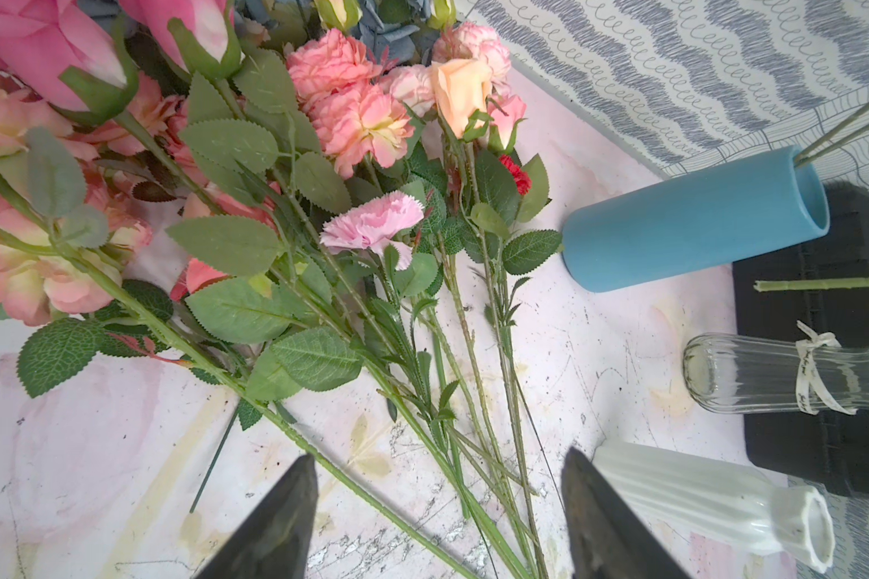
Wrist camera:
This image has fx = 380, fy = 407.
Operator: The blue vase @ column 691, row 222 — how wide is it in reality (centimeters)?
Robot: 8.3 cm
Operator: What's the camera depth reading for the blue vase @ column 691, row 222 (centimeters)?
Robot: 33.5 cm
